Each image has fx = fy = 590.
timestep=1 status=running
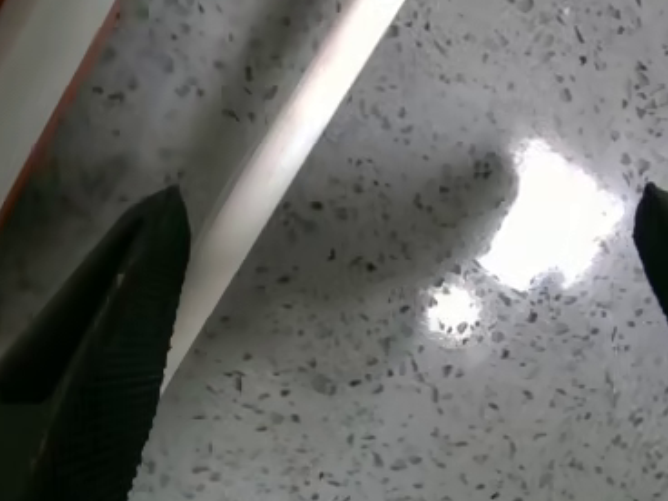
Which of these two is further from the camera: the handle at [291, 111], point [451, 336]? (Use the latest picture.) Point [451, 336] is further away.
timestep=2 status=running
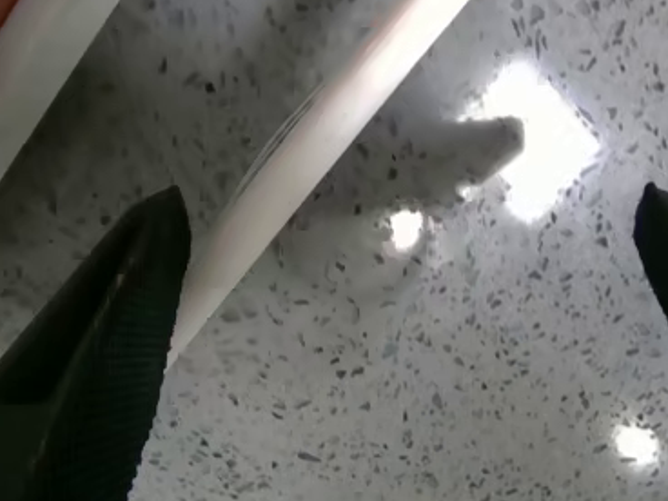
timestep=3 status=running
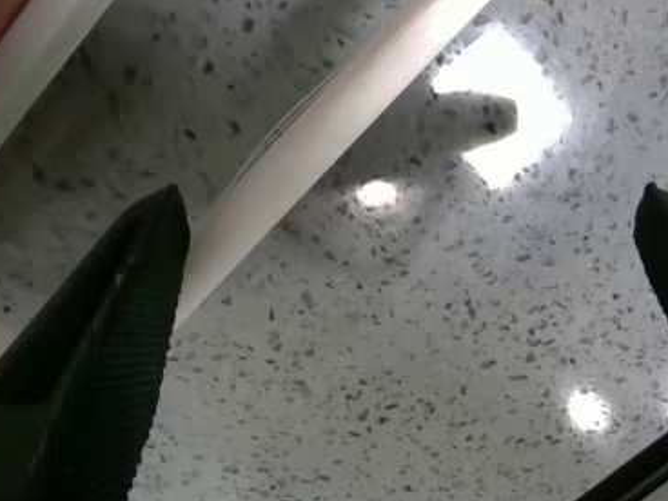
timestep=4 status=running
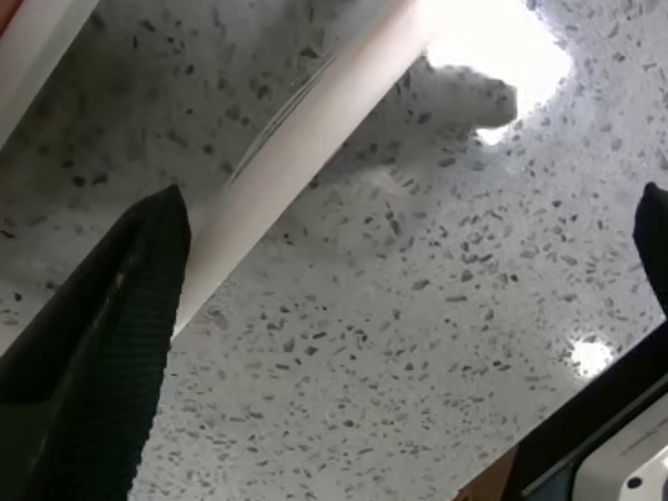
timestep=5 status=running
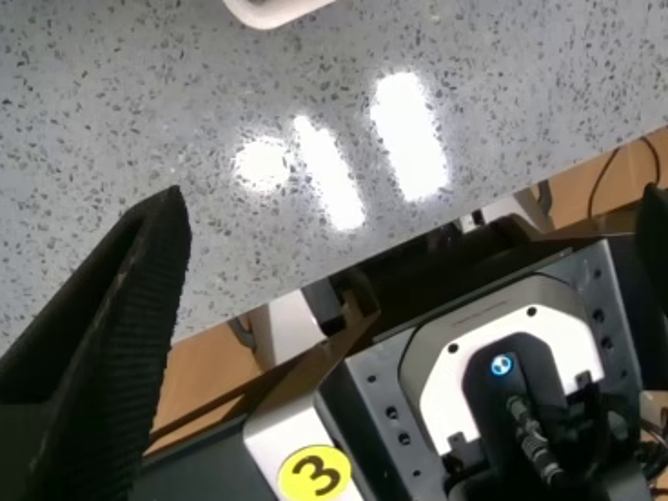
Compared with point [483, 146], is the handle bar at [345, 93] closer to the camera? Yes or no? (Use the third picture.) Yes
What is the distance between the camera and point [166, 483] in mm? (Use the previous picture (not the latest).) It's roughly 203 mm from the lens.
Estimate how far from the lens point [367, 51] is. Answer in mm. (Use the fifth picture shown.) I'd estimate 274 mm.
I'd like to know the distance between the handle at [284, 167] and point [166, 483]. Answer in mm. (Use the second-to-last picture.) About 140 mm.
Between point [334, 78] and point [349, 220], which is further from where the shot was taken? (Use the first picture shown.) Point [349, 220] is farther.
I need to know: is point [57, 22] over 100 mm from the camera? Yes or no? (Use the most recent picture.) Yes
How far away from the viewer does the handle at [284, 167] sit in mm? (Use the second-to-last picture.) Roughly 110 mm from the viewpoint.
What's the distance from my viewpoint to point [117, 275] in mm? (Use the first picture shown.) Roughly 97 mm.
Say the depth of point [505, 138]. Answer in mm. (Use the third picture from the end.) Its depth is about 156 mm.
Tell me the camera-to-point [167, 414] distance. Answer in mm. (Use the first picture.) Depth: 175 mm.
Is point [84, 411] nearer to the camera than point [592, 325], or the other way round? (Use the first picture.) Should be point [84, 411].
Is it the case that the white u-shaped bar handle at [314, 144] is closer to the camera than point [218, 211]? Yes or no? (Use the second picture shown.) Yes
